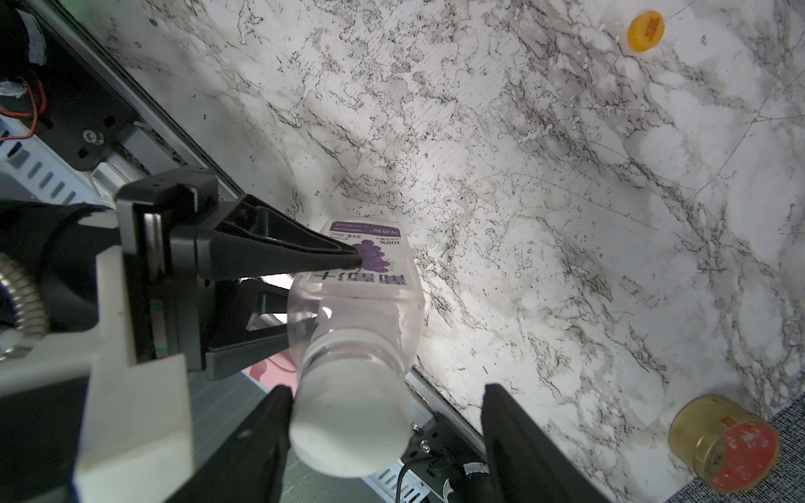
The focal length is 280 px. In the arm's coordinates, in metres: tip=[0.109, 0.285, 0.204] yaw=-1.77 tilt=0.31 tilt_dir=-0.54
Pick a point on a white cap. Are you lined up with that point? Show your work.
White cap: at (350, 426)
Where the gripper would land: (393, 404)
Gap right in the picture ~ -0.013 m
Gap up in the picture ~ 0.000 m
Picture right, in the arm's axes = (cos(yaw), sin(yaw)) = (cos(-1.77), sin(-1.77)) = (-0.198, -0.980)
Picture up, in the arm's axes = (-sin(yaw), cos(yaw)) = (0.980, -0.198)
Move = gap right * picture right + gap up * picture up = -0.013 * (-0.198, -0.980) + 0.000 * (0.980, -0.198) = (0.003, 0.013) m
Goal = tip + move = (0.109, 0.285) + (0.003, 0.013) = (0.112, 0.298) m
Distance to move = sqrt(0.003**2 + 0.013**2) = 0.013 m
Lined up (within 0.02 m)? 0.013 < 0.02, so yes
